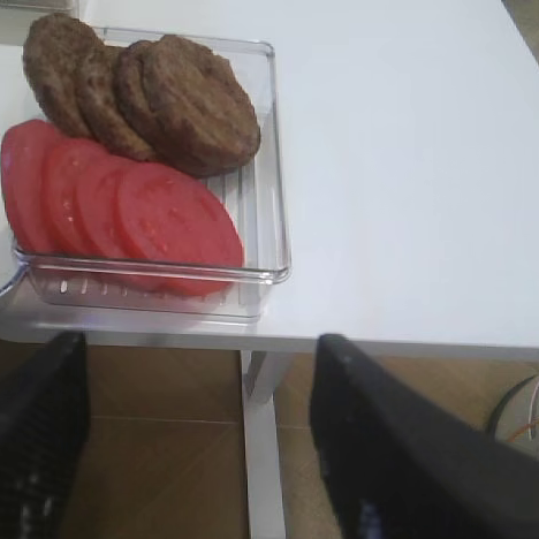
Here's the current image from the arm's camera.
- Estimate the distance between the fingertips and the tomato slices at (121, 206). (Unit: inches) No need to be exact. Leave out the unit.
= 7
